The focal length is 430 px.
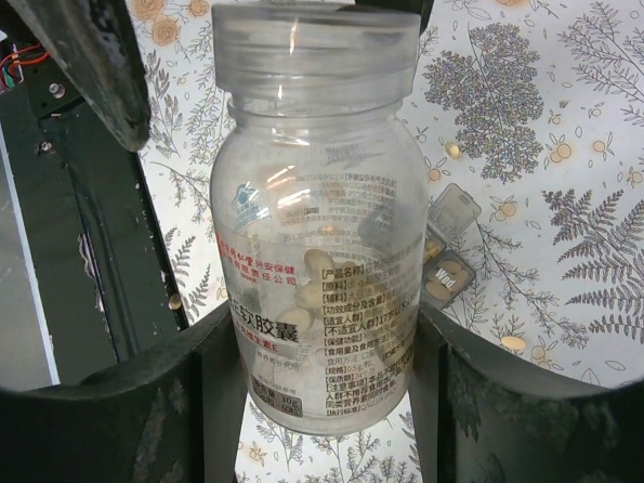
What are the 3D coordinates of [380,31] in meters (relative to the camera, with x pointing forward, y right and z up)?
(0.071, 0.010, 0.035)

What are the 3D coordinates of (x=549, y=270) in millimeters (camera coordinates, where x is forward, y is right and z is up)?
(301, 164, -21)

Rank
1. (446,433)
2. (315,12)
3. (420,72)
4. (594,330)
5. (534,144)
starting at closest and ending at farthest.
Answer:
1. (315,12)
2. (446,433)
3. (594,330)
4. (534,144)
5. (420,72)

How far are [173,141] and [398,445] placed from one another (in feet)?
1.034

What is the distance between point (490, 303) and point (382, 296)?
243 millimetres

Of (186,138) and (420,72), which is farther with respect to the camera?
(186,138)

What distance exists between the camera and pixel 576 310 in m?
0.293

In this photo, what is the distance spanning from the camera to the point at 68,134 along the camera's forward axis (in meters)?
0.407

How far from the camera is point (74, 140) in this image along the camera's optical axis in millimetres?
405

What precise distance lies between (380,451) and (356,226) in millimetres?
275

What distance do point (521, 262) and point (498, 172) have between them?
0.230 feet

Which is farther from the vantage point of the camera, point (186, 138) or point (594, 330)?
point (186, 138)

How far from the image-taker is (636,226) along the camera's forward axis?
294 millimetres

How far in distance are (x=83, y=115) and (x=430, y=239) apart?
1.128ft

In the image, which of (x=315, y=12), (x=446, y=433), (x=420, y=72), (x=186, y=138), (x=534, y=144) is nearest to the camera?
(x=315, y=12)

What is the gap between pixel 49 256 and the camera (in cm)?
38.9

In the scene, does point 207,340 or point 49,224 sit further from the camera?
point 49,224

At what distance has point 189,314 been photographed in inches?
13.94

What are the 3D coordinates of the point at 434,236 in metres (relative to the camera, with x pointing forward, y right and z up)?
(0.305, 0.081, 0.003)

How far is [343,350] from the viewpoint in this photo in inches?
3.71

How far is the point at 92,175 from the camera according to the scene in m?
0.395

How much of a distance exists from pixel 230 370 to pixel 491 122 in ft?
0.968

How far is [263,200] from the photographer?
0.082 meters
